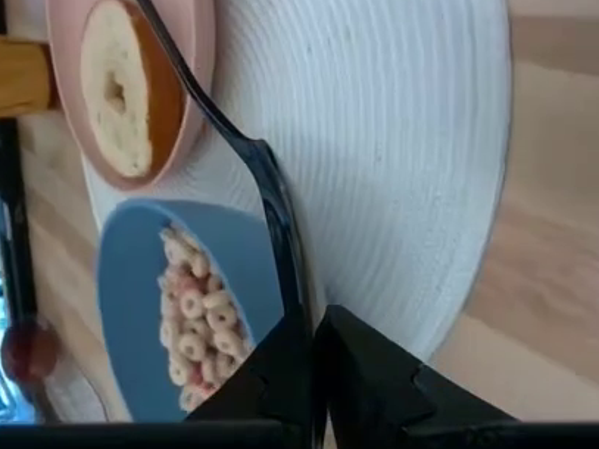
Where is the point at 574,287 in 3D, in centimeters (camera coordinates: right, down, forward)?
(9.4, 2.2, 16.7)

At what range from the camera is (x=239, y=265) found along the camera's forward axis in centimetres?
17.8

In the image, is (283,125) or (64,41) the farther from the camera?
(64,41)

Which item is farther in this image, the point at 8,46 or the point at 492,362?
the point at 8,46

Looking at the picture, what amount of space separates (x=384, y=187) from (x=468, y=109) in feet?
0.161

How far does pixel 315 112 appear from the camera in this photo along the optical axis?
0.776ft

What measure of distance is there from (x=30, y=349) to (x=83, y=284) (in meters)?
0.196

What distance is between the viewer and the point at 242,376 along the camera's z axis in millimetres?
69

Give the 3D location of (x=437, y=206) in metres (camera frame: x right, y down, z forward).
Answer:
(0.056, -0.007, 0.197)

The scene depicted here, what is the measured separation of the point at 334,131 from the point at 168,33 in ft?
0.424

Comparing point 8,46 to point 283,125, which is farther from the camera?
point 8,46

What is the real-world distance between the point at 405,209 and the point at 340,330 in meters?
0.128

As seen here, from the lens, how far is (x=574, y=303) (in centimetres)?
16.8

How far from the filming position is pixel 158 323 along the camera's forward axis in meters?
0.270

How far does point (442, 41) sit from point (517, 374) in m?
0.130

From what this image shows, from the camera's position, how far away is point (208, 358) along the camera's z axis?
8.93 inches

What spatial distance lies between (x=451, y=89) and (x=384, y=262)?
0.079 meters

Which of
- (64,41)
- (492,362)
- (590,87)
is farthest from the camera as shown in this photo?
(64,41)

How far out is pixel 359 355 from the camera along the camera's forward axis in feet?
0.255

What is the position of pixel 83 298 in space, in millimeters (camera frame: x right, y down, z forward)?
(-251, 85, 534)

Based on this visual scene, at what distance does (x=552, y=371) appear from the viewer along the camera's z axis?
0.580 feet

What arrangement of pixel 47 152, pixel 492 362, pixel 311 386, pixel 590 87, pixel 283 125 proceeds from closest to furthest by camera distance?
pixel 311 386 < pixel 590 87 < pixel 492 362 < pixel 283 125 < pixel 47 152

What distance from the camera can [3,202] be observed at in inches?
23.31
